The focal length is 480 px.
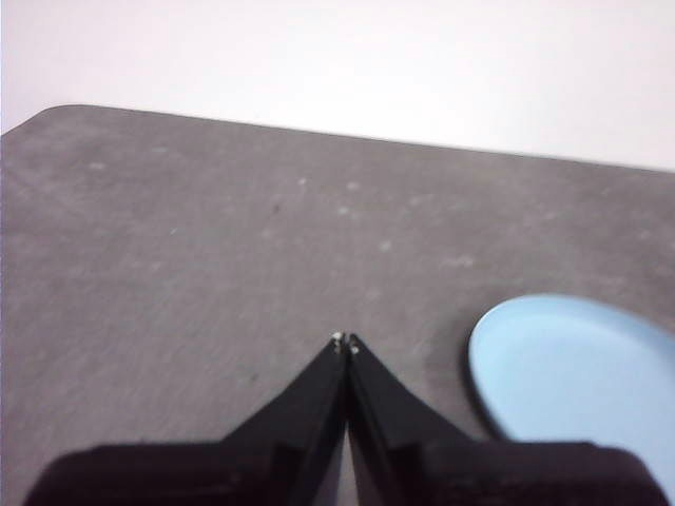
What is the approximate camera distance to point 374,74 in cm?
74.4

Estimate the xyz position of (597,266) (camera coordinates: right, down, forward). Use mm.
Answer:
(283, 14, 542)

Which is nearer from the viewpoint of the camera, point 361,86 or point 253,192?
point 253,192

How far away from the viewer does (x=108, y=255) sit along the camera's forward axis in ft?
1.370

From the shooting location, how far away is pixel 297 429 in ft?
0.271

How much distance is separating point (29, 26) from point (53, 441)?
0.652 m

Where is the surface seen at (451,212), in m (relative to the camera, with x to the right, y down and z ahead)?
(0.133, -0.052, 0.600)

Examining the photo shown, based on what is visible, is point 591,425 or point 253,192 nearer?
point 591,425

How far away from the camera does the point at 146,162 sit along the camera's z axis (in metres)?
0.587

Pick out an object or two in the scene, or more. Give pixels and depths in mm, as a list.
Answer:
- plate (579, 378): 370 mm
- table (210, 264): 430 mm

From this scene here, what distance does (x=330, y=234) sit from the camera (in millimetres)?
509

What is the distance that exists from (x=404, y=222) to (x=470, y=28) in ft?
1.183

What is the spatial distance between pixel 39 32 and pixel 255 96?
30.9cm

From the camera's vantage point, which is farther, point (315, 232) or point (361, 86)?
point (361, 86)

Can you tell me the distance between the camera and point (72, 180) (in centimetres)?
52.2

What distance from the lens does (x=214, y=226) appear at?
1.598ft

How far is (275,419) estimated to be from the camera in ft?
0.282

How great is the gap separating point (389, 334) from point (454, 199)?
0.999 ft
